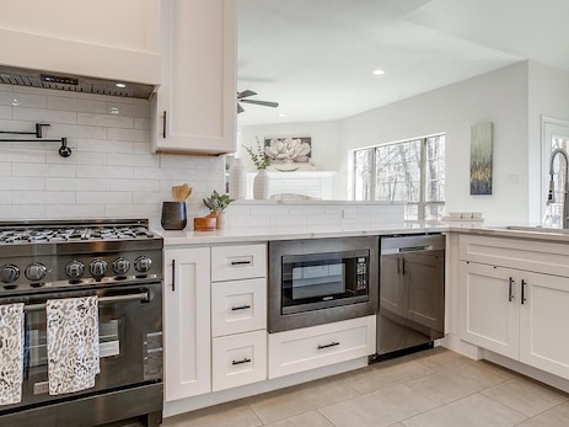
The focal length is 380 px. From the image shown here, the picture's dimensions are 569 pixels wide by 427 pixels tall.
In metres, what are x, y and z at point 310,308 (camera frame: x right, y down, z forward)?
(0.16, 0.55, 2.21)

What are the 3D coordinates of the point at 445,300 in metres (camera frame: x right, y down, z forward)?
(1.17, 0.63, 2.70)

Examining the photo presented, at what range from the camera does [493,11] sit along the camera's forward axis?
11.6 feet

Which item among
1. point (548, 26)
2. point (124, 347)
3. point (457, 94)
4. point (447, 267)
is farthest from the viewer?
point (457, 94)

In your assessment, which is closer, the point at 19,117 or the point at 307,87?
the point at 19,117

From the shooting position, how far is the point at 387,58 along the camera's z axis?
426 cm

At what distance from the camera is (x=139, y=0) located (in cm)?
195

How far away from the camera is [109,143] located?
2.31 metres

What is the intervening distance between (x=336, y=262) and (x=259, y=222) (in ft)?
2.27

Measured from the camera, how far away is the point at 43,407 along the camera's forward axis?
1.65m

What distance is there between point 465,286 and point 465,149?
2.88 metres

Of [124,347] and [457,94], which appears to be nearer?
[124,347]

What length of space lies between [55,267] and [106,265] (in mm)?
185

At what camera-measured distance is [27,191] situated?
2146mm

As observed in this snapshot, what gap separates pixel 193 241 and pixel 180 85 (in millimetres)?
933

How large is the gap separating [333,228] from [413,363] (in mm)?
1063

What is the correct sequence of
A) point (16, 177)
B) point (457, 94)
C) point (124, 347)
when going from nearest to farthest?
1. point (124, 347)
2. point (16, 177)
3. point (457, 94)

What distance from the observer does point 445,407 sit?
1.98 meters

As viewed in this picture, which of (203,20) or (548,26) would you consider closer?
(203,20)

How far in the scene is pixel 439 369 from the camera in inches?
95.8

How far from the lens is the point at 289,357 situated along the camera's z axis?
7.11ft

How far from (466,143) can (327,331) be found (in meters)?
3.74

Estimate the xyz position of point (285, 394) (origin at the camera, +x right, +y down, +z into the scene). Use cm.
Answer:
(1, 103, 218)
